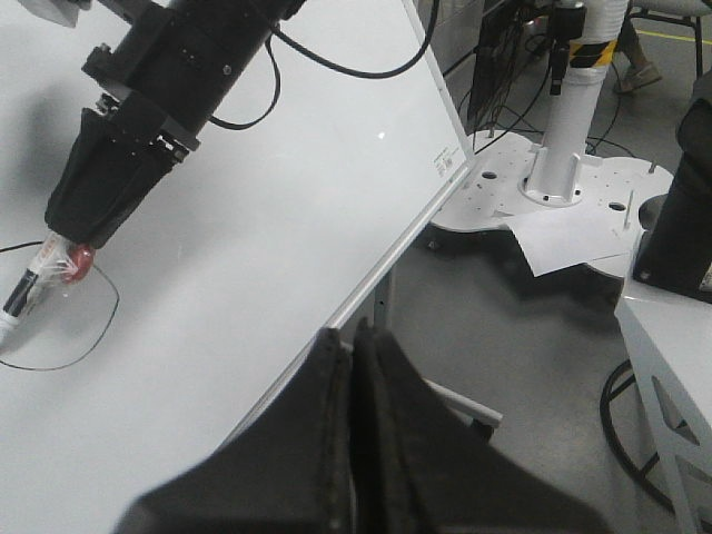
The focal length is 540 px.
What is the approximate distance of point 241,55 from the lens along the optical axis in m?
0.325

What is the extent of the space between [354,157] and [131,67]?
326 mm

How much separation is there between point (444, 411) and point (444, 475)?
0.062 ft

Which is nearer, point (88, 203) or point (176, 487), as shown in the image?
point (176, 487)

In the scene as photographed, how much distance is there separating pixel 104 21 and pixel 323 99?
21.9 cm

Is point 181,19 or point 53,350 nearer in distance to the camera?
point 181,19

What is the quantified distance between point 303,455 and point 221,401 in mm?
404

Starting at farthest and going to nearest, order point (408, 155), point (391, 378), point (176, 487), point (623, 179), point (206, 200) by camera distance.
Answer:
1. point (623, 179)
2. point (408, 155)
3. point (206, 200)
4. point (391, 378)
5. point (176, 487)

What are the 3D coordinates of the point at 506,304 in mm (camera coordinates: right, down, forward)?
(493, 203, 1797)

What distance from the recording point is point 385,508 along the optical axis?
0.069 meters

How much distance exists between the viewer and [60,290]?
0.367 meters

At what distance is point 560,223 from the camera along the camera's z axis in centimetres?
198.0

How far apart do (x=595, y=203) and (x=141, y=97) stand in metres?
2.077

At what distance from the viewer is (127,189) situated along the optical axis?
32.2 centimetres

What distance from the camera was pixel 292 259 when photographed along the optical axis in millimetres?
521

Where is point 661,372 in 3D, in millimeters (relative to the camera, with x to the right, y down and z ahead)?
(255, 109, 462)

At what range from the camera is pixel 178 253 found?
0.433m

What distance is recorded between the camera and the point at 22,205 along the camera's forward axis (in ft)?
1.182

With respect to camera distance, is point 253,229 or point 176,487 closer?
point 176,487

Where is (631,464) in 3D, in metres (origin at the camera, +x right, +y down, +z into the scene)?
(0.662, 0.536, 1.328)

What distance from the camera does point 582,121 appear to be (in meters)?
1.897

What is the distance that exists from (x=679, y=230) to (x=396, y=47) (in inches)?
15.24

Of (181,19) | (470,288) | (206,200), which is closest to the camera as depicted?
(181,19)
